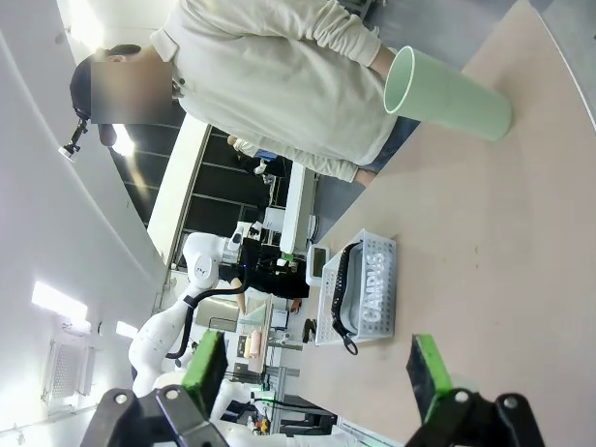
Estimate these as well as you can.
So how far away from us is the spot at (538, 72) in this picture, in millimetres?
304
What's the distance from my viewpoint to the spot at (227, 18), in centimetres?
62.2
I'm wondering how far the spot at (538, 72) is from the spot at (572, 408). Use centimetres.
34.2
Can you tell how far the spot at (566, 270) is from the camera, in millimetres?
250
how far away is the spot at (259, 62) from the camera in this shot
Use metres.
0.694
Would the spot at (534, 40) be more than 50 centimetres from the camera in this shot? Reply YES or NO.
NO.
